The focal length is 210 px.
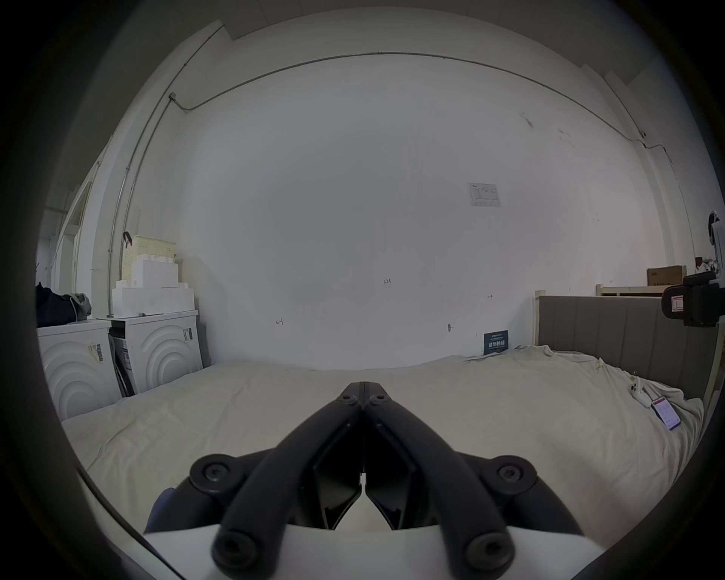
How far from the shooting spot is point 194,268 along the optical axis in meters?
1.251

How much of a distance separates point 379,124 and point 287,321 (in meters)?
1.410

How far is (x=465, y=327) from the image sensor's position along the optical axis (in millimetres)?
1117

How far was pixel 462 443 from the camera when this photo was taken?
16.07 inches

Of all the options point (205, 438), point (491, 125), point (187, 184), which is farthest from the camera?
point (187, 184)

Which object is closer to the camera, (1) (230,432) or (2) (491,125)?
(1) (230,432)

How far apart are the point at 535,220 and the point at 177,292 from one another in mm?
2358

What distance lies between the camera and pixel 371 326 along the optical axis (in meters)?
1.152

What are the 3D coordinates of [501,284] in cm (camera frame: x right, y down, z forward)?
(81.9, -3.9, 110.2)

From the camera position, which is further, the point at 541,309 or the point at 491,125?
the point at 491,125

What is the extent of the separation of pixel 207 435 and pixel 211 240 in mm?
1287

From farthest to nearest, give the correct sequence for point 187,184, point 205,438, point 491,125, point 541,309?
point 187,184
point 491,125
point 541,309
point 205,438

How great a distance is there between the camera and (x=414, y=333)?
113.5cm

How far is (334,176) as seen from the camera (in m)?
1.178

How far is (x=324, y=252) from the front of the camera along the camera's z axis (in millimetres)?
1178

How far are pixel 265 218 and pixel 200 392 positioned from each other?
3.410ft

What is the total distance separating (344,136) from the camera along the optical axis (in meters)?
1.175

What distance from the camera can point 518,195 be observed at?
42.84 inches

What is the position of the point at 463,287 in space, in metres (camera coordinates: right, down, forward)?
(0.562, -0.020, 1.122)

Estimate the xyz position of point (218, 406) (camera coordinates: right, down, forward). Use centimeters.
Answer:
(-53.3, 42.6, 59.8)

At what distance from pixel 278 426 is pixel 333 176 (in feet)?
4.205

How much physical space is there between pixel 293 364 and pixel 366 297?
0.585 meters

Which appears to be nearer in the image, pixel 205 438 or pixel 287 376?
pixel 205 438
